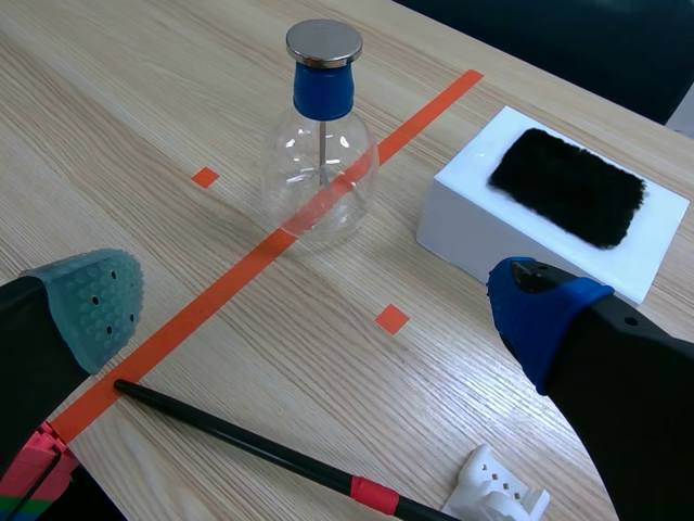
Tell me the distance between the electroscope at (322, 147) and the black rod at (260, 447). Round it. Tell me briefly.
The electroscope at (322, 147) and the black rod at (260, 447) are 20 cm apart.
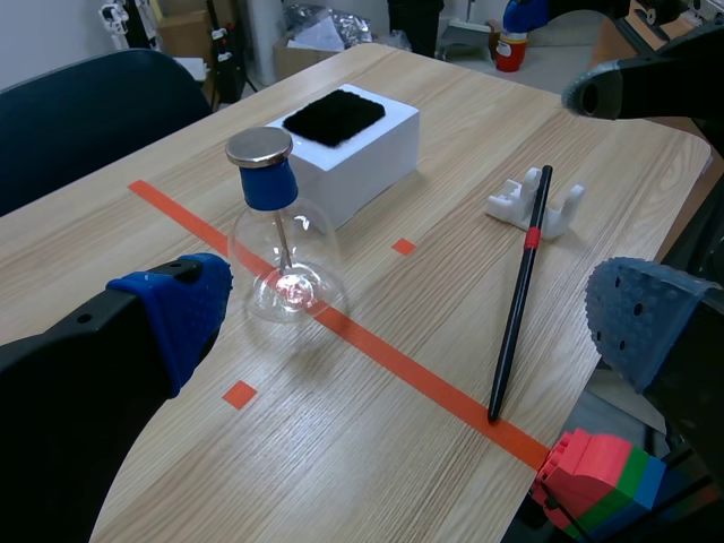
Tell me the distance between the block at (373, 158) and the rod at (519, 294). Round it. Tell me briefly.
The block at (373, 158) and the rod at (519, 294) are 21 cm apart.
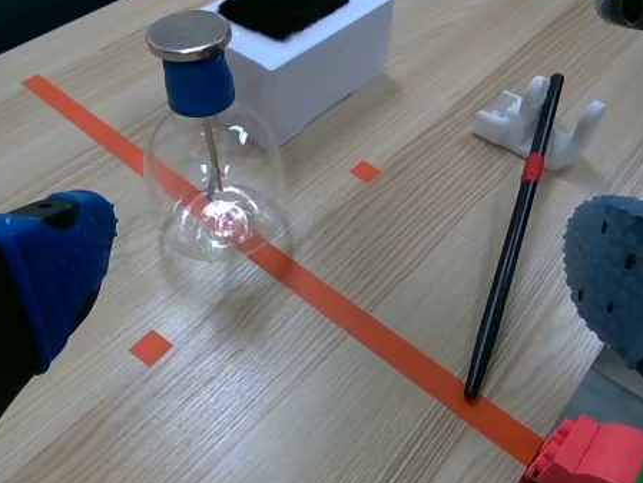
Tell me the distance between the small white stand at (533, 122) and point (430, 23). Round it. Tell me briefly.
The small white stand at (533, 122) and point (430, 23) are 21 cm apart.
